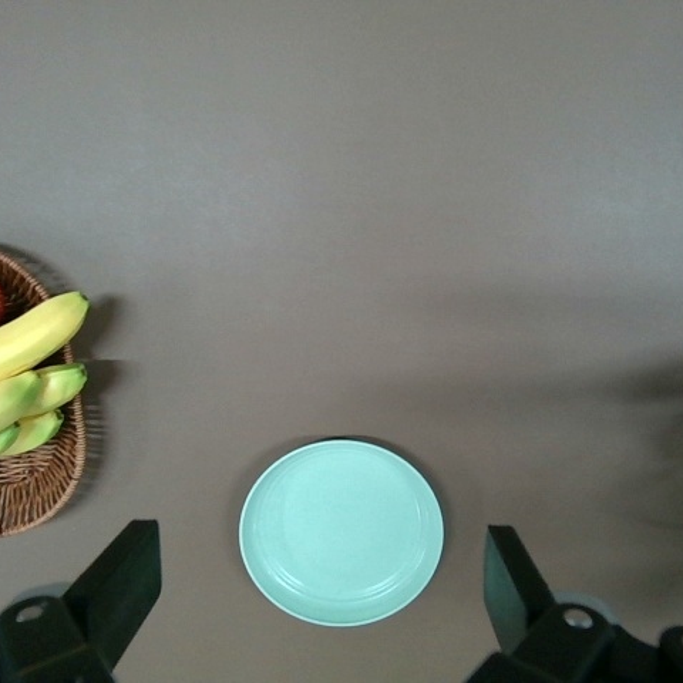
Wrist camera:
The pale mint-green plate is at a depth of 55.7 centimeters.
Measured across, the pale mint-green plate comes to 20.0 centimeters.
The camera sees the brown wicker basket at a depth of 53.6 centimeters.
